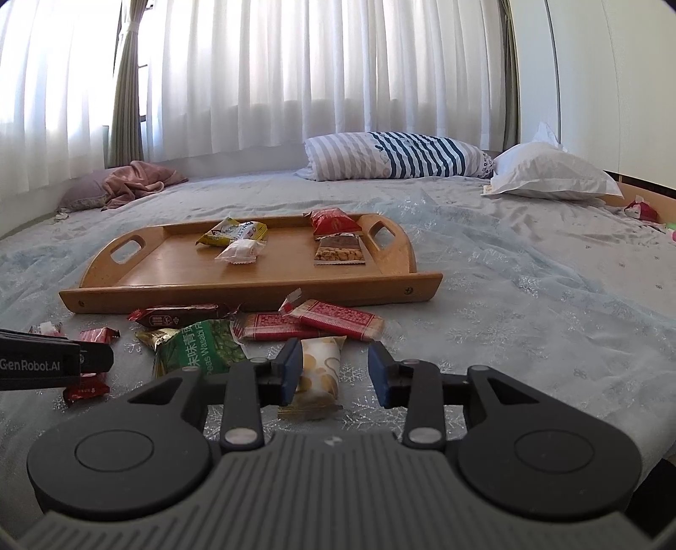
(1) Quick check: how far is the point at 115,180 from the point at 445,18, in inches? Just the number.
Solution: 78.3
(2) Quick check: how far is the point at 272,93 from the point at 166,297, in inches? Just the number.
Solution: 65.0
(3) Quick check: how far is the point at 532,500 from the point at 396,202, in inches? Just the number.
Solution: 21.2
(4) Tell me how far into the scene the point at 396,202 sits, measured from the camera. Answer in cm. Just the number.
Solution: 54.3
